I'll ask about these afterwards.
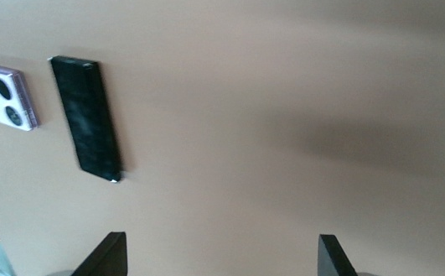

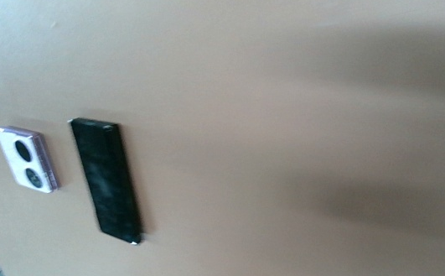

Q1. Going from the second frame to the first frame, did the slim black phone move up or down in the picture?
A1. up

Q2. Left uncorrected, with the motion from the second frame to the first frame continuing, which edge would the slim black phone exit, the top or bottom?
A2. top

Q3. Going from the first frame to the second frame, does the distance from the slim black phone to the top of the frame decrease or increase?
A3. increase

